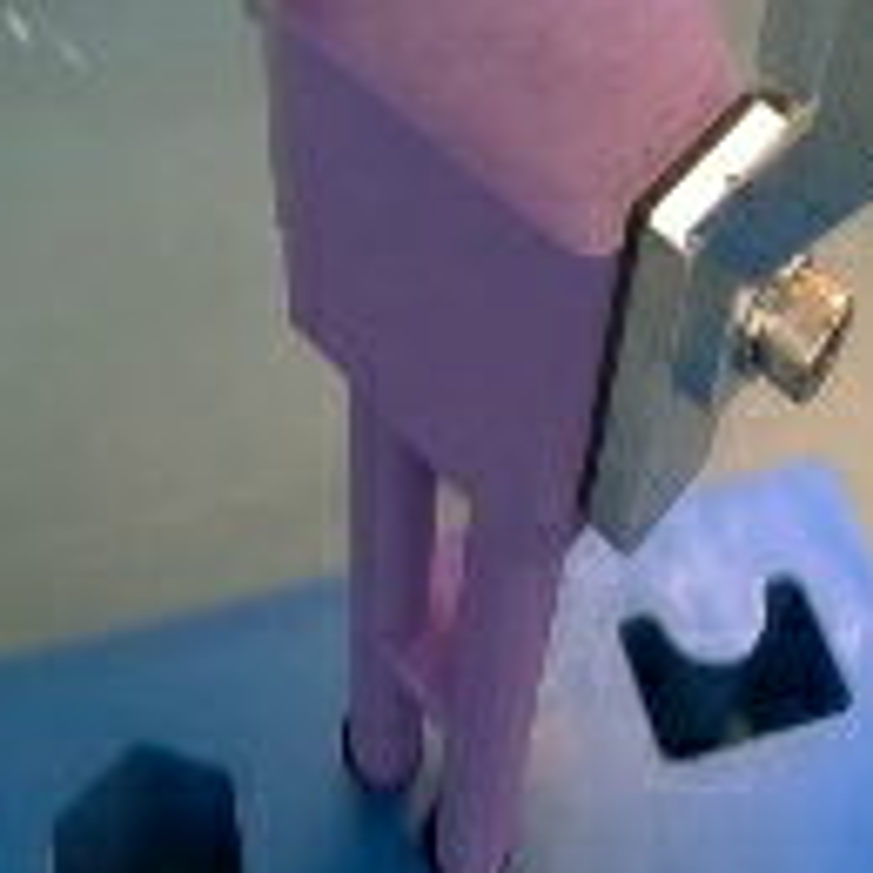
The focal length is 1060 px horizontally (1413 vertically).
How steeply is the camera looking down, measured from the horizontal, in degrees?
46°
